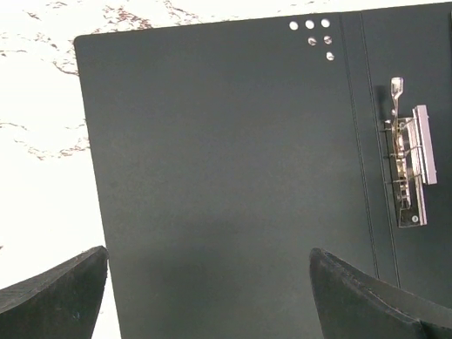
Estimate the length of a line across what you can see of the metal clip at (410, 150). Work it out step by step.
True size ≈ 13.4 cm
Edges: (401, 77), (420, 225)
Size in pixels = √((420 − 401)² + (225 − 77)²) = 149 px
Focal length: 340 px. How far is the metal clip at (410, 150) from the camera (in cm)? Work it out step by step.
Distance from the camera = focal length × true size ÷ size in pixels = 340 × 13.4 ÷ 149 = 30.6 cm
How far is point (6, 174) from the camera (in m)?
0.279
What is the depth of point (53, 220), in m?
0.283
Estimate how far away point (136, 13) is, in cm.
29.0
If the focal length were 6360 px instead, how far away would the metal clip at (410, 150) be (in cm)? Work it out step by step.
Distance from the camera = focal length × true size ÷ size in pixels = 6360 × 13.4 ÷ 149 = 572.0 cm
